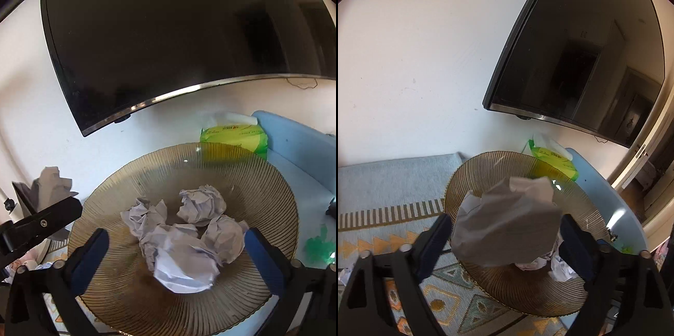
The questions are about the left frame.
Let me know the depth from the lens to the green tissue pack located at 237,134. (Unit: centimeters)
Around 26.4 cm.
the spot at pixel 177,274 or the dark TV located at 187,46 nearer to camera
The spot at pixel 177,274 is the nearer one.
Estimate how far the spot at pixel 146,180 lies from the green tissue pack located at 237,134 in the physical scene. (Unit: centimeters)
It's about 18.2 cm.
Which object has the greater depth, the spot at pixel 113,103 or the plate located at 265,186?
The spot at pixel 113,103 is the more distant one.
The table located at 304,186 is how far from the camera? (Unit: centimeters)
Looks like 18.5 cm.
